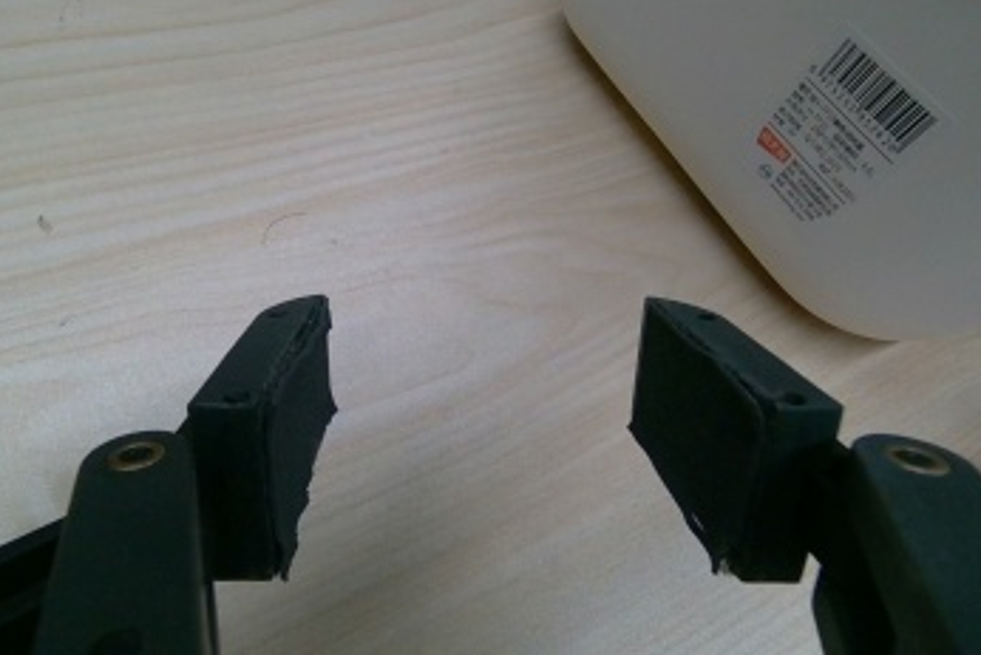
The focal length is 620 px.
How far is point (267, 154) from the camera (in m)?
0.171
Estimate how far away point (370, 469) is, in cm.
13.2
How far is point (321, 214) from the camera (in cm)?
16.3
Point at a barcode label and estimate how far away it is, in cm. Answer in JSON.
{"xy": [851, 69], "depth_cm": 12.5}
